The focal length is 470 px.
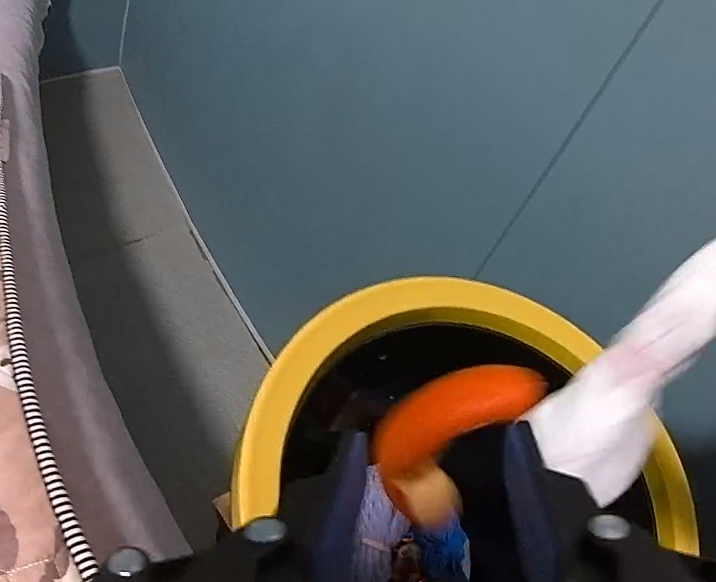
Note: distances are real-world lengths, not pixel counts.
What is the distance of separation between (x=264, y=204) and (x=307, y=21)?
0.930ft

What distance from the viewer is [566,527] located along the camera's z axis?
7.2 centimetres

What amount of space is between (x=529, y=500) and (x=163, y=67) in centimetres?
117.1

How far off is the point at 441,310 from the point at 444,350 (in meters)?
0.03

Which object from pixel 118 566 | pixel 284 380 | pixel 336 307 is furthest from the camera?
pixel 336 307

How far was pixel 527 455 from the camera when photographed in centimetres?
9.7

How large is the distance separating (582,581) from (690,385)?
29.5 centimetres

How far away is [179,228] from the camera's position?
38.24 inches

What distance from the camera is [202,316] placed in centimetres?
85.4

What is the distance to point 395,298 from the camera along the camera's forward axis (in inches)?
10.20

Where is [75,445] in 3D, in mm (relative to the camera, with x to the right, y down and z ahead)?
(-159, 80, 216)

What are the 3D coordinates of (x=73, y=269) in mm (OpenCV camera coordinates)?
(-580, -52, 831)

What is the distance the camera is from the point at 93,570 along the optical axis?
0.504 ft

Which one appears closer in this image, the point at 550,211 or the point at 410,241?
the point at 550,211

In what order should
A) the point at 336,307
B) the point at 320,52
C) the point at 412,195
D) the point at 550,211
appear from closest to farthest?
the point at 336,307
the point at 550,211
the point at 412,195
the point at 320,52

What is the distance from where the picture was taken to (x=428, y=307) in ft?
0.88

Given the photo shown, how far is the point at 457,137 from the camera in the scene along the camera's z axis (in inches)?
15.32

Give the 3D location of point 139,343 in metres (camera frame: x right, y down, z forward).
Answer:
(-0.396, 0.086, 0.782)

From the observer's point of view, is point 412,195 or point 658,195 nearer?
point 658,195

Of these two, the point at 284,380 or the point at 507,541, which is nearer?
the point at 284,380

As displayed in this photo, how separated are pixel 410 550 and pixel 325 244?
37.7 centimetres

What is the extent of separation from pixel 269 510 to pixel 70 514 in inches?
3.91

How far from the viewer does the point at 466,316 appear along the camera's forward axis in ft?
0.92
